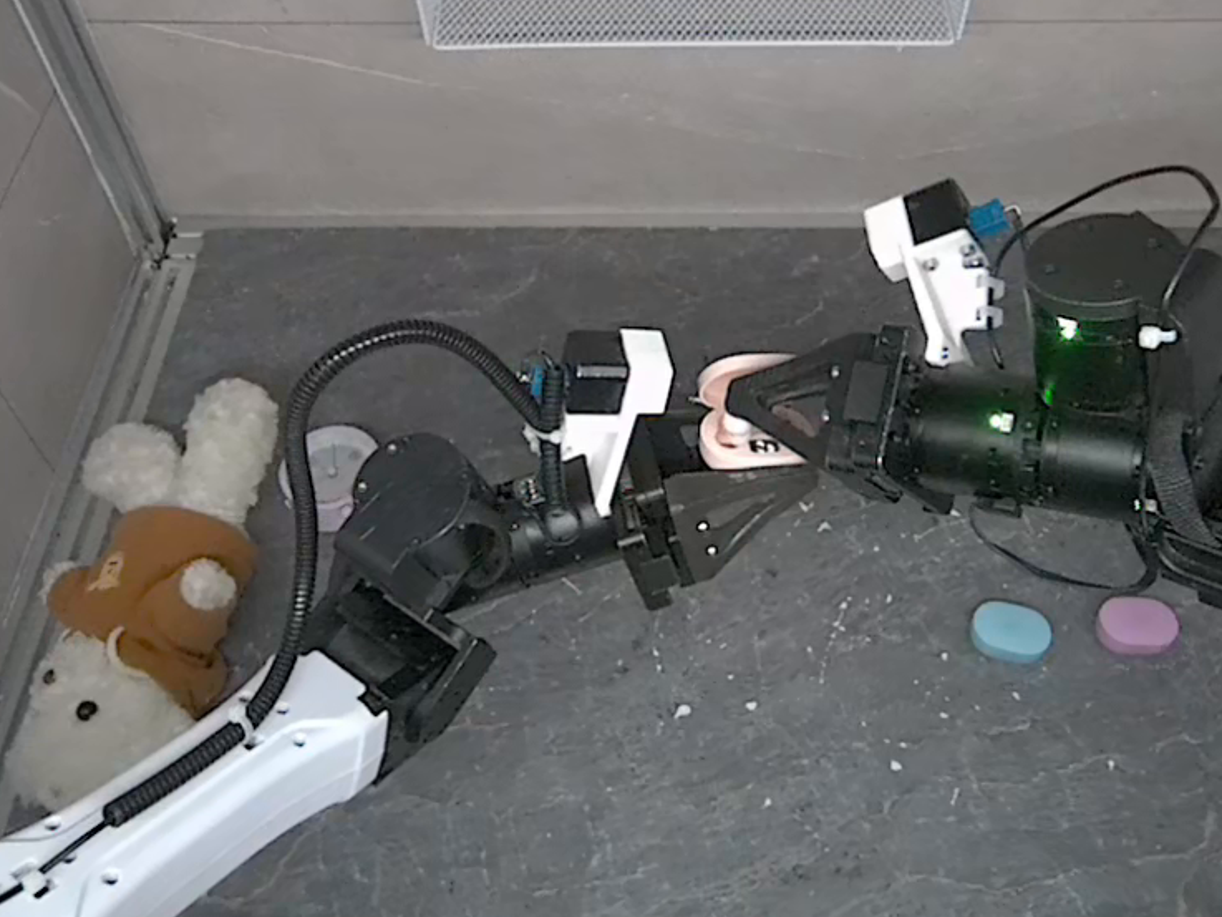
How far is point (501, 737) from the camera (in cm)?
89.6
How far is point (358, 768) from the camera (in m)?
0.56
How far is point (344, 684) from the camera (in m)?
0.56
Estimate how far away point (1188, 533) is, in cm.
43.8
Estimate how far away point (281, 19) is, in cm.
108.1
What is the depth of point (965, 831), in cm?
85.4
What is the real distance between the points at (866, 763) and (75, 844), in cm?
57.3
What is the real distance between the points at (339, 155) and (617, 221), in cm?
28.5
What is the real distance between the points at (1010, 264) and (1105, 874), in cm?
57.9
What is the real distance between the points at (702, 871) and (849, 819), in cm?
11.2
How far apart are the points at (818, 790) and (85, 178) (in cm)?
87.3
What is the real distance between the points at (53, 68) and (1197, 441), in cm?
101.6
